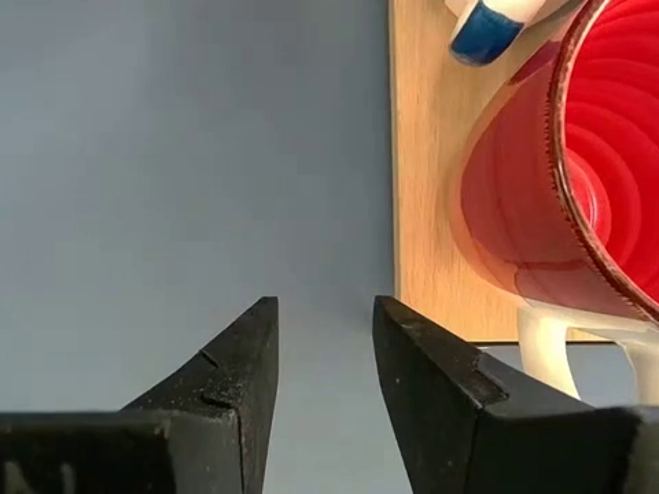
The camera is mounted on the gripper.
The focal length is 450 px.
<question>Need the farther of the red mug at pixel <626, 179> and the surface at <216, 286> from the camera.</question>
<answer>the surface at <216, 286></answer>
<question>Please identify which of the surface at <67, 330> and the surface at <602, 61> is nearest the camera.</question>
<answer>the surface at <602, 61></answer>
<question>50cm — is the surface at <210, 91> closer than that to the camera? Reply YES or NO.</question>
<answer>YES</answer>
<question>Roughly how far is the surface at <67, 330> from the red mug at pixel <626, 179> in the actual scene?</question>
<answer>24.9cm</answer>
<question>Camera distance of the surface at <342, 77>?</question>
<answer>22.9cm</answer>
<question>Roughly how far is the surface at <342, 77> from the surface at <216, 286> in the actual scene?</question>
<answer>12.5cm</answer>
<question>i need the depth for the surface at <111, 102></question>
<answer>22.4cm</answer>
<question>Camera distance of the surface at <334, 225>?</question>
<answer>22.3cm</answer>
